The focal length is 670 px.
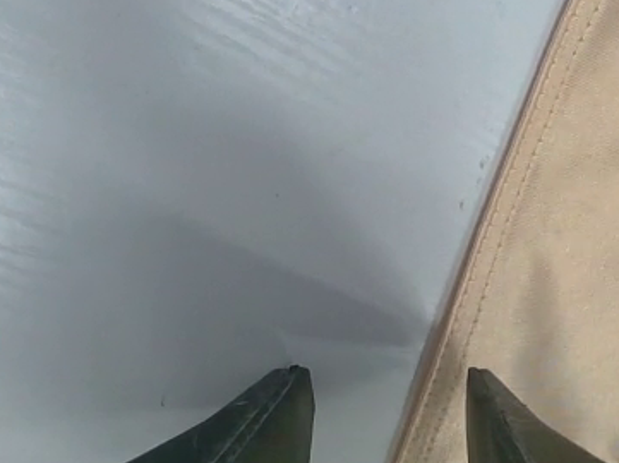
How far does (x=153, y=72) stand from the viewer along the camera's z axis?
0.124 meters

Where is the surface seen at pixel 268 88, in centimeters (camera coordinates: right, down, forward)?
(-0.7, -2.6, 12.9)

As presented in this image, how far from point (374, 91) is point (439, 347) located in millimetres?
62

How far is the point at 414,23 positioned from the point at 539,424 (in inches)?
3.08

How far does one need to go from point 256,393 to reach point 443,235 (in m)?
0.055

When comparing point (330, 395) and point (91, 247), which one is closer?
point (91, 247)

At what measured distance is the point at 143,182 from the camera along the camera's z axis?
129 millimetres

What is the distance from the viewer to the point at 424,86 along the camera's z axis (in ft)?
0.444

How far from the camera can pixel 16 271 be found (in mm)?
129

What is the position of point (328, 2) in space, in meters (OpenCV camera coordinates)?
(0.004, -0.041, 0.127)

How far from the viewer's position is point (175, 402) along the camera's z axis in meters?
0.145

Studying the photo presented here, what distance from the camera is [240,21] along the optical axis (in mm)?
124

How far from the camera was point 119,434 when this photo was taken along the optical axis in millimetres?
144

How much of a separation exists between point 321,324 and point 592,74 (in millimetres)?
80

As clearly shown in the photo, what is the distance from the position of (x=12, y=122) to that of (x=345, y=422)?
0.092 meters

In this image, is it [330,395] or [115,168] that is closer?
[115,168]

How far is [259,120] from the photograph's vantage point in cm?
13.1

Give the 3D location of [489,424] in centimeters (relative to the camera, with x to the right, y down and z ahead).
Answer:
(2.9, 3.1, 10.2)

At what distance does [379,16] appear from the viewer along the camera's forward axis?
0.424 feet

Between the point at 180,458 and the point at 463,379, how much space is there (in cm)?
9.0
